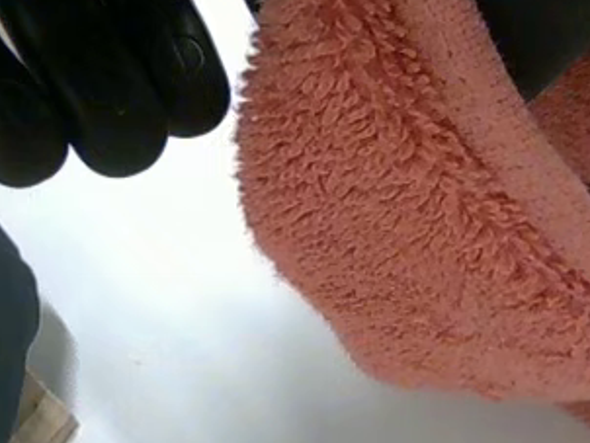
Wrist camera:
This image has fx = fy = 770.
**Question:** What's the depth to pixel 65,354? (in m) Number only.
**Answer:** 0.327

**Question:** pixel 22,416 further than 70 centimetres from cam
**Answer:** No.

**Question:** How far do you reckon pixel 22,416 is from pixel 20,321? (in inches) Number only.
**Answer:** 1.4

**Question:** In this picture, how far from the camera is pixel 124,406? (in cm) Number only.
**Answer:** 29.3

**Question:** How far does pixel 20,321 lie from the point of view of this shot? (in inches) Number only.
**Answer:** 11.0

